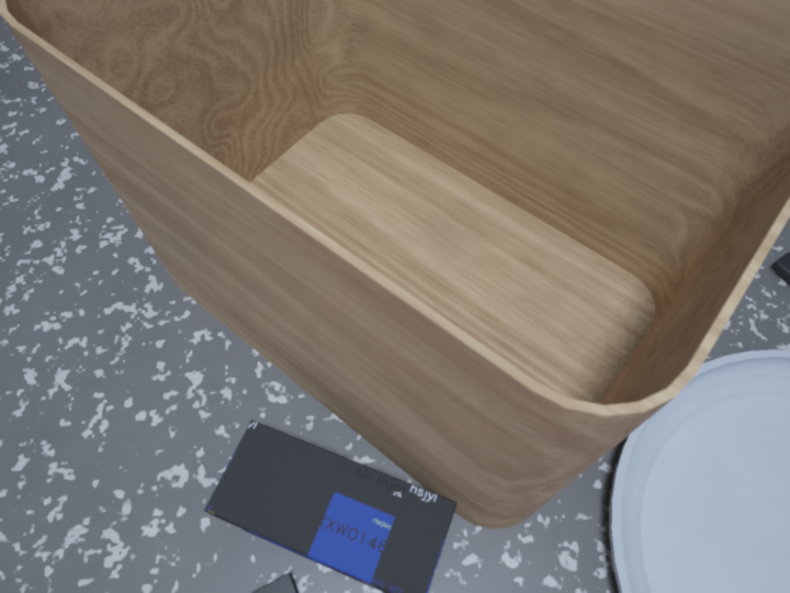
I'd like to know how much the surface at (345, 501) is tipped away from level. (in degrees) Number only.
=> 0
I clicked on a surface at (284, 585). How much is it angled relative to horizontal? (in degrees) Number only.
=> 0
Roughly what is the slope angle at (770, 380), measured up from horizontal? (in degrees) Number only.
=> 33
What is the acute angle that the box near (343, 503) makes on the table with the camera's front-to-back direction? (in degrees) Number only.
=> 68
